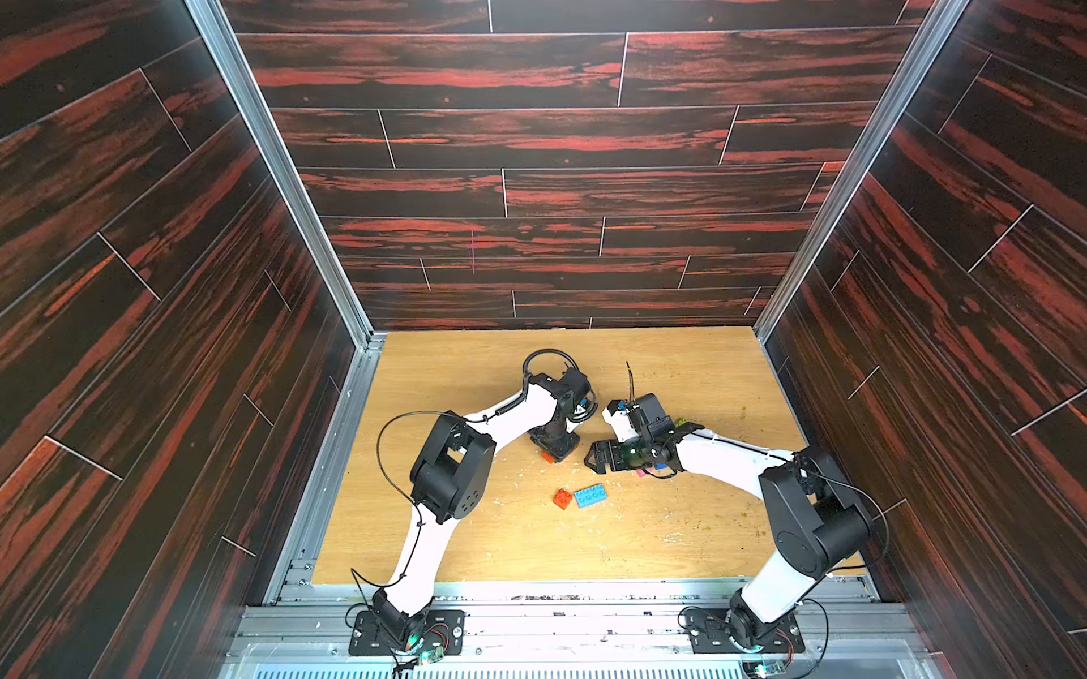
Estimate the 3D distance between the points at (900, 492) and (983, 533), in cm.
14.5
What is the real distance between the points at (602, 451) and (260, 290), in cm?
74.5
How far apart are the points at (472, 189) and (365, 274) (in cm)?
38.9
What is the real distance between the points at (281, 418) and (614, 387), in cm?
78.6
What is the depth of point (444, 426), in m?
0.573
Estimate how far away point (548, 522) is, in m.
0.888
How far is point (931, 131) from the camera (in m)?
0.711
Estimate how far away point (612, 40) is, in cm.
69.4
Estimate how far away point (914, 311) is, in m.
0.743
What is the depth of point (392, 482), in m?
0.562
